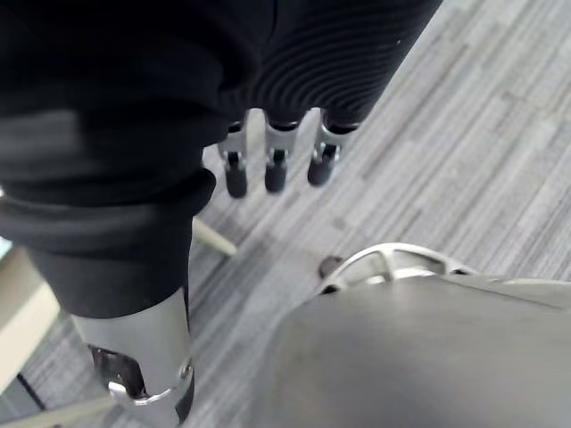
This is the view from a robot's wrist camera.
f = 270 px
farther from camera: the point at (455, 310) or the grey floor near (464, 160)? The grey floor near (464, 160).
